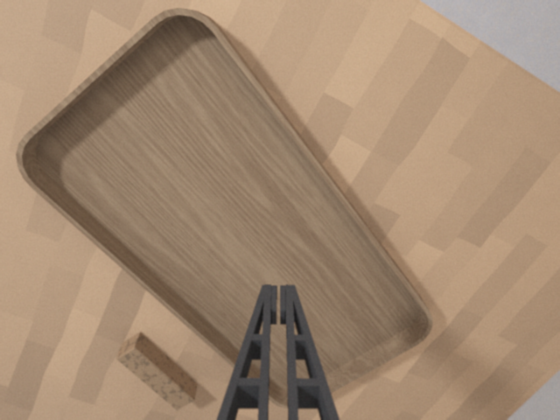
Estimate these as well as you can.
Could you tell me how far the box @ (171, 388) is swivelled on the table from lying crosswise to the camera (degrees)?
56
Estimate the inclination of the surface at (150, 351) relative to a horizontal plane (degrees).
90
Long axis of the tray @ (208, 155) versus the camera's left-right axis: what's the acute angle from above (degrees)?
53
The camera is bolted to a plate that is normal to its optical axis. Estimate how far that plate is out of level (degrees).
25
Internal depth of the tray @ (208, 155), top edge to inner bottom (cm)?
1.4
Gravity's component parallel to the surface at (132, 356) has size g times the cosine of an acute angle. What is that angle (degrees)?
89
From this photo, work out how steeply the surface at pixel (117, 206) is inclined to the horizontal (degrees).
0
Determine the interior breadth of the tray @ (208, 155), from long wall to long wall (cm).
11.7
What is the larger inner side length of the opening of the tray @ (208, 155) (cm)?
23.1
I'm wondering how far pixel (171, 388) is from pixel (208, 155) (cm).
15.9
